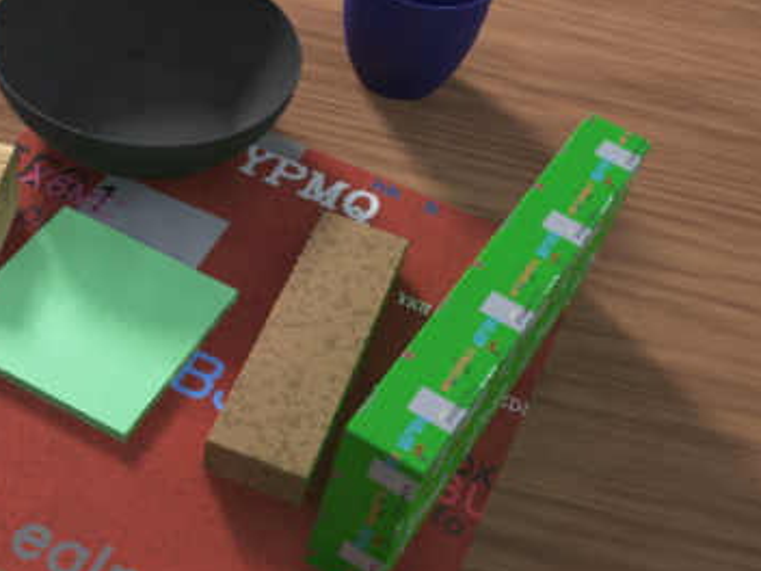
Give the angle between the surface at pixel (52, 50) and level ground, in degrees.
49
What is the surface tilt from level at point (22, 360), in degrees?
0
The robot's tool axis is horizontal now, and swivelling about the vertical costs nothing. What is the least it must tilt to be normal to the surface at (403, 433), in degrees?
90
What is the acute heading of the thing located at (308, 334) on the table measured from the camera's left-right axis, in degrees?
73
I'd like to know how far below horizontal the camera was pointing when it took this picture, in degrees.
46
